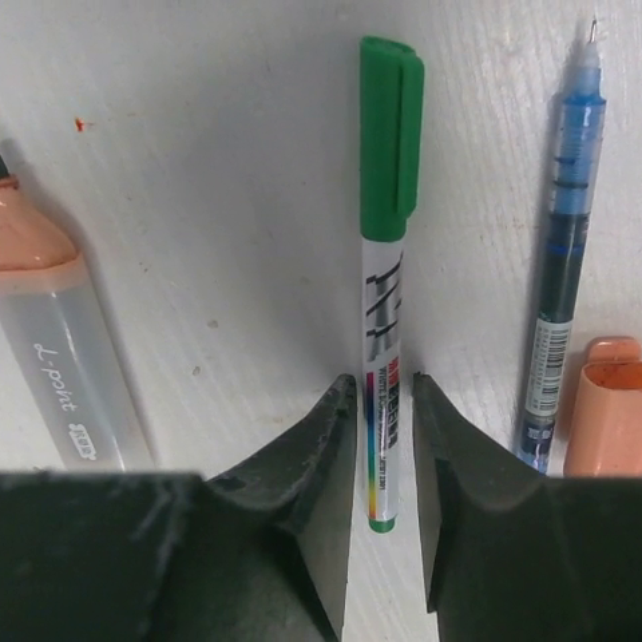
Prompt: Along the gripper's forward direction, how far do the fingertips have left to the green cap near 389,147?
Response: around 0.7 inches

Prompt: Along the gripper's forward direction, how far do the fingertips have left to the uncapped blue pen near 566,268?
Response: around 0.4 inches

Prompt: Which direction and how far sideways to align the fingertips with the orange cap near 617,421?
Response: 2.4 inches right

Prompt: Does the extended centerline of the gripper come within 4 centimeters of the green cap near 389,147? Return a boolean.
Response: false

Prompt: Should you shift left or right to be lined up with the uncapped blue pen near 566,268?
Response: right

